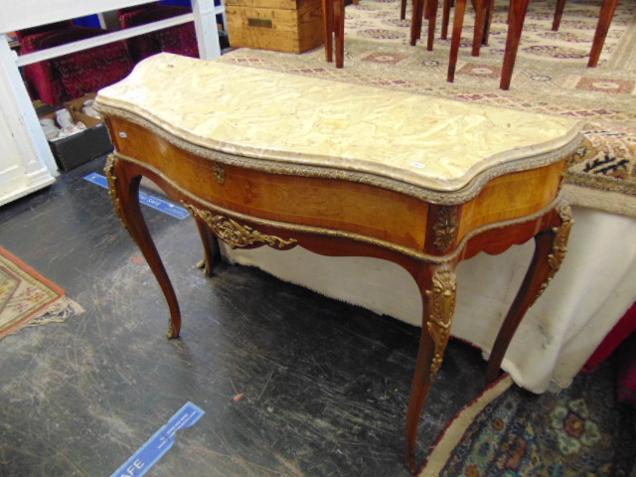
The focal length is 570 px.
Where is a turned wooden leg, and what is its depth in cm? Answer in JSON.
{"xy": [139, 229], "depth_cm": 169.9}
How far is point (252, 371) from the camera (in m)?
1.875
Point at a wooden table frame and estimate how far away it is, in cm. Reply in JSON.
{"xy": [355, 230], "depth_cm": 118.6}
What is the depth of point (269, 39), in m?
2.472
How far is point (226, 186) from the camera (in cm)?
125.6
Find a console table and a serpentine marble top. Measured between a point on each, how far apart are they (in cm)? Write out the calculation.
Console table: at (343, 181), depth ≈ 112.4 cm
Serpentine marble top: at (335, 121), depth ≈ 126.5 cm
Difference in the image plane ≈ 14.7 cm
Depth difference = 126.5 - 112.4 = 14.1 cm
Straight-line distance = √(difference in the image plane² + depth difference²) = √(14.7² + 14.1²) = 20.4 cm
